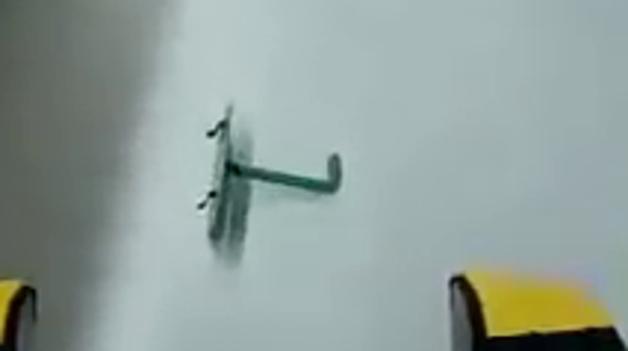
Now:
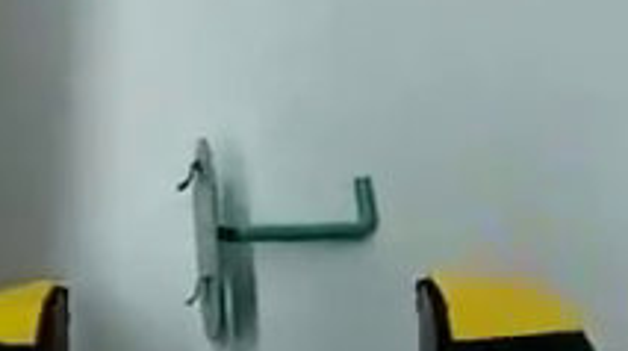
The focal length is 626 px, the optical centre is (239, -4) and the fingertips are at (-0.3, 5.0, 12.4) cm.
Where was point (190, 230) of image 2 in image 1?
[210, 160]
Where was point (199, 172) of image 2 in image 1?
[223, 128]
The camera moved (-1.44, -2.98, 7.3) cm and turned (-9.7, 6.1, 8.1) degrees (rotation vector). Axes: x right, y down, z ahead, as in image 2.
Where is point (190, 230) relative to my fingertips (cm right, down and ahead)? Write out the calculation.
Same point in image 1: (210, 160)
Lens distortion: small
With the camera's turn undone = (210, 160) rotated by (9.7, -6.1, -8.1) degrees = (160, 59)
Shift in y = 59 − 230 = -171 px
Pixels from centre = 59 − (-4) = 63 px
Depth = (focal length × move down − pixels from centre × move ahead) / shift = (626 × (-2.98) − 63 × 7.3) / (-171) = (-1865.48 − 459.9) / (-171) = -2325.38 / (-171) = 13.6 cm
Right of the camera ≈ -1.1 cm
Down from the camera ≈ 5.3 cm
From the fingertips = (right, down, depth) − fingertips = (-1.1, 5.3, 13.6) − (-0.3, 5.0, 12.4) = (-0.8, 0.3, 1.2) cm
Between the fingers? maybe
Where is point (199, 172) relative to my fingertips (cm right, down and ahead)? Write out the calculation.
Same point in image 1: (223, 128)
Lens distortion: small
With the camera's turn undone = (223, 128) rotated by (9.7, -6.1, -8.1) degrees = (168, 27)
Shift in y = 27 − 172 = -145 px
Pixels from centre = 27 − (-4) = 31 px
Depth = (focal length × move down − pixels from centre × move ahead) / shift = (626 × (-2.98) − 31 × 7.3) / (-145) = (-1865.48 − 226.3) / (-145) = -2091.78 / (-145) = 14.4 cm
Right of the camera = (x − centre x) × depth / focal length = (199 − 239) × 14.4 / 626 = -0.9 cm
Down from the camera = (y − centre y) × depth / focal length = (172 − (-4)) × 14.4 / 626 = 4.0 cm
From the fingertips = (right, down, depth) − fingertips = (-0.9, 4.0, 14.4) − (-0.3, 5.0, 12.4) = (-0.6, -1.0, 2.0) cm
Between the fingers? no
